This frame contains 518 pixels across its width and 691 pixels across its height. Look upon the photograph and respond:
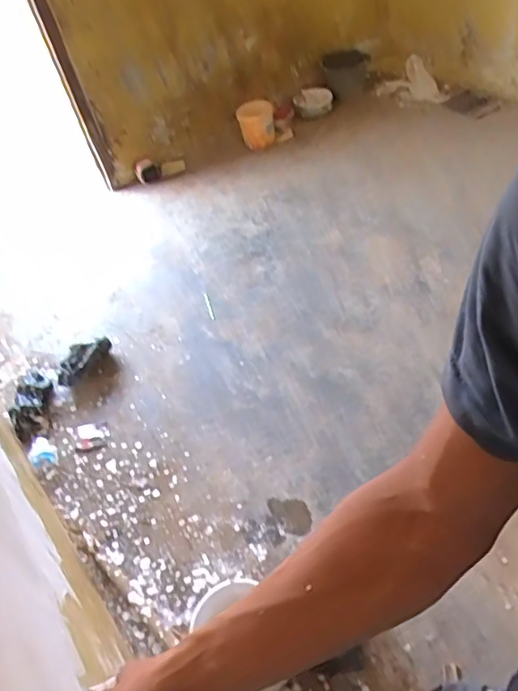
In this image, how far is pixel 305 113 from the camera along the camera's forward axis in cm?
272.3

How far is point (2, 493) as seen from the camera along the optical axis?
3.600 feet

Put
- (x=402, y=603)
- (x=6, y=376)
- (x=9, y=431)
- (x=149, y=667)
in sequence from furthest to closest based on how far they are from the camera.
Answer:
(x=6, y=376), (x=9, y=431), (x=149, y=667), (x=402, y=603)

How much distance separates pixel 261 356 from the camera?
1.762 m

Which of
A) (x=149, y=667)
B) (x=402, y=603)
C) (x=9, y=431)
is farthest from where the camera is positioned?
(x=9, y=431)

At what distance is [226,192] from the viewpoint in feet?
7.788

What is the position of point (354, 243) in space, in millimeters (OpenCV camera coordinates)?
(345, -368, 2074)

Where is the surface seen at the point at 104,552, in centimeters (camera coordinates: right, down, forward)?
(-37.7, 50.4, 140.9)

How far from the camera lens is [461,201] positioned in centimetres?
217.6

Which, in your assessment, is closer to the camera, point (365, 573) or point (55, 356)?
point (365, 573)

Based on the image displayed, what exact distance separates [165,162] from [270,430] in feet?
4.631

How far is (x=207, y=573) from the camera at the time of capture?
1.356 metres

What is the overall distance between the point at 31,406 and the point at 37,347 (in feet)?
1.079

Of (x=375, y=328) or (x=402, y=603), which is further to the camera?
(x=375, y=328)

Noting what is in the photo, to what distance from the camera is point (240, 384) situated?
1723 millimetres

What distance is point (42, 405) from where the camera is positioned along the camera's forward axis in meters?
1.696

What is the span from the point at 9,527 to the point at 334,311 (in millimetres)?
1170

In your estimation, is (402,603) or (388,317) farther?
(388,317)

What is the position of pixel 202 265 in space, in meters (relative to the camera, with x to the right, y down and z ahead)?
(-0.207, -0.295, 2.138)

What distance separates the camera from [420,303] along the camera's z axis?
1.825 meters

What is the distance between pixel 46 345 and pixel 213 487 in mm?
826

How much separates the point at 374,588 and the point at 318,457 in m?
1.097

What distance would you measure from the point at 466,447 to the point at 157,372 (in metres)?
1.488
